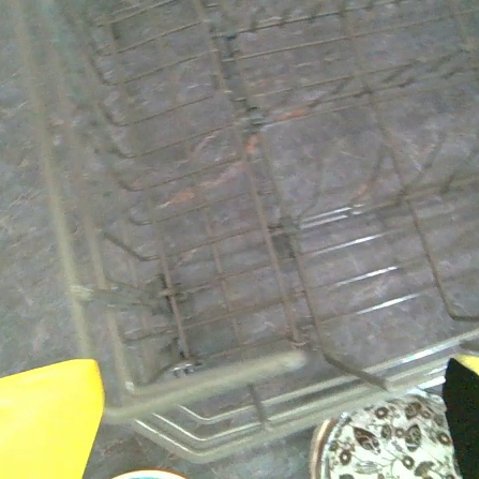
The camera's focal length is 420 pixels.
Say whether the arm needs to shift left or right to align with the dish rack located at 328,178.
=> right
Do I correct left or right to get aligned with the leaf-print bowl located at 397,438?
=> right
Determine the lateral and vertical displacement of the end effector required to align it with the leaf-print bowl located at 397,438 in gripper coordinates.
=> right by 3.8 inches, down by 8.3 inches
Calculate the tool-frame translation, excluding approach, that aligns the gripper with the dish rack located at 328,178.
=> right by 2.1 inches, down by 2.4 inches
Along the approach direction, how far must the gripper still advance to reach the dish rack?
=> 11.9 inches
